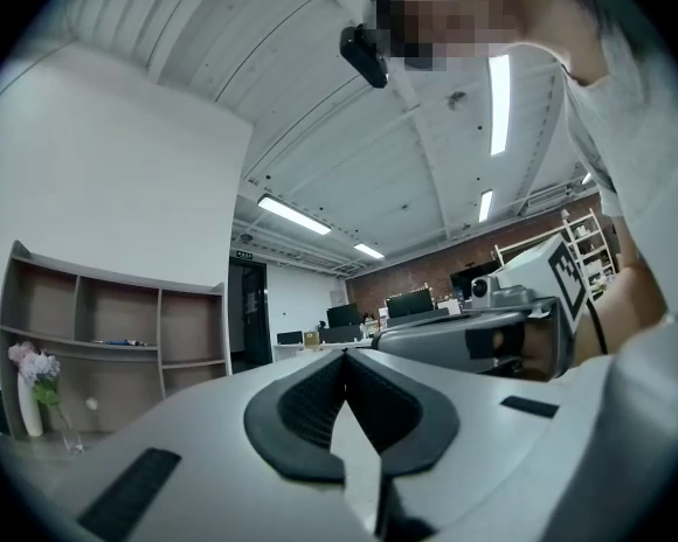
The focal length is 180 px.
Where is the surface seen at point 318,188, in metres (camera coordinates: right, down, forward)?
(-0.289, -1.146, 2.316)

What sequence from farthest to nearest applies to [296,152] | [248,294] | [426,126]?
[248,294] > [296,152] > [426,126]

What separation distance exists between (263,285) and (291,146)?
9.269ft

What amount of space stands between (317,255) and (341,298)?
1.528m

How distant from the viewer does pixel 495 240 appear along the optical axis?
3.601m

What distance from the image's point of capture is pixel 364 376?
91mm

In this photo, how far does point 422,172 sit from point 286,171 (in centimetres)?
185.7

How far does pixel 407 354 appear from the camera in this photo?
0.101m

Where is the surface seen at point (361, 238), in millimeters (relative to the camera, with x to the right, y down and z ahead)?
(517, -735, 3955)

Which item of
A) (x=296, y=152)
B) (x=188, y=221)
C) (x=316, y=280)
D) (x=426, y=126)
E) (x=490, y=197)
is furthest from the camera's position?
(x=316, y=280)

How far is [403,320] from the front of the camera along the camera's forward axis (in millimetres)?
2125

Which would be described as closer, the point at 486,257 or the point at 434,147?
the point at 434,147

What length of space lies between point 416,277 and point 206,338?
15.027 ft

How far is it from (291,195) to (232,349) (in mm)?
3017

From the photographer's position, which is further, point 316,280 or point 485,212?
point 316,280

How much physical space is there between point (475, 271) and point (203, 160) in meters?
5.188

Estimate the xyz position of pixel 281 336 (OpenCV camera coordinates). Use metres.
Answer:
(-1.134, 1.290, 3.262)

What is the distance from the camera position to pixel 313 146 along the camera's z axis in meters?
1.670

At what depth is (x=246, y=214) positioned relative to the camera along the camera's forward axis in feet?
8.171

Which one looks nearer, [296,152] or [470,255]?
[296,152]

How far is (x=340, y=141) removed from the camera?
5.434 feet

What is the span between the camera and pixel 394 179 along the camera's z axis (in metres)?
2.301

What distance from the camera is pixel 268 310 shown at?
352.6cm
